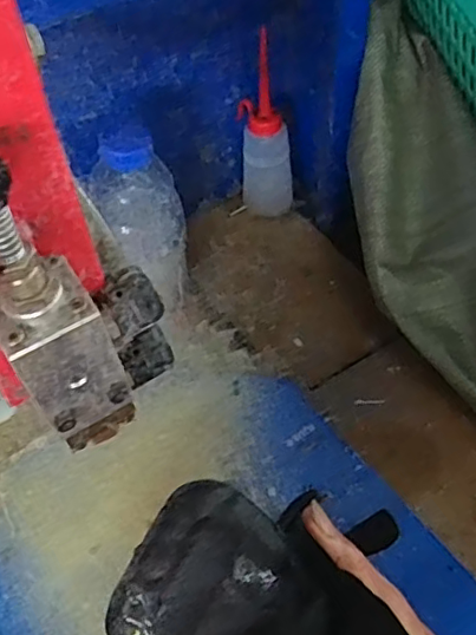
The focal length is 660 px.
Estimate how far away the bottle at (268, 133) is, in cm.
65.2
